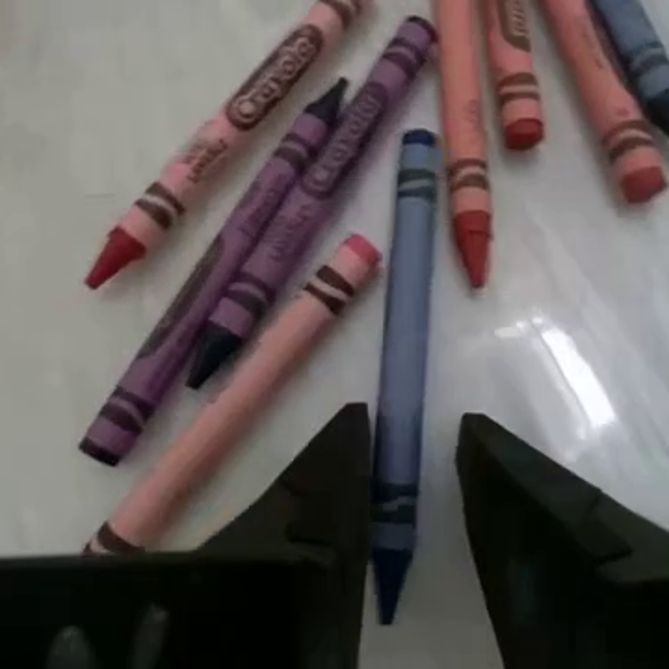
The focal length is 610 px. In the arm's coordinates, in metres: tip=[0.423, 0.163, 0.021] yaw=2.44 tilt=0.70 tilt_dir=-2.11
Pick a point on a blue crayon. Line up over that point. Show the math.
Blue crayon: at (406, 354)
Going straight down, the gripper lands at: (430, 439)
Error right in the image ≈ -0.004 m
Error up in the image ≈ 0.015 m
Image right, in the arm's axes = (cos(yaw), sin(yaw)) = (cos(2.44), sin(2.44)) = (-0.764, 0.645)
Image up, in the arm's axes = (-sin(yaw), cos(yaw)) = (-0.645, -0.764)
Move = error right · image right + error up · image up = -0.004 · (-0.764, 0.645) + 0.015 · (-0.645, -0.764) = (-0.007, -0.014) m
New position = tip + move = (0.423, 0.163) + (-0.007, -0.014) = (0.416, 0.149) m
Length of the move = √((-0.007)² + (-0.014)²) = 0.016 m
Lined up before moving (within 0.02 m)? 0.016 < 0.02, so yes
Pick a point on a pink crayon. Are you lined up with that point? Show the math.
Pink crayon: at (238, 402)
Going straight down, the gripper lands at: (430, 439)
Error right in the image ≈ -0.034 m
Error up in the image ≈ 0.006 m
Image right, in the arm's axes = (cos(yaw), sin(yaw)) = (cos(2.44), sin(2.44)) = (-0.764, 0.645)
Image up, in the arm's axes = (-sin(yaw), cos(yaw)) = (-0.645, -0.764)
Move = error right · image right + error up · image up = -0.034 · (-0.764, 0.645) + 0.006 · (-0.645, -0.764) = (0.022, -0.027) m
New position = tip + move = (0.423, 0.163) + (0.022, -0.027) = (0.445, 0.136) m
Length of the move = √(0.022² + (-0.027)²) = 0.035 m
Lined up (within 0.02 m)? 0.035 ≥ 0.02, so no
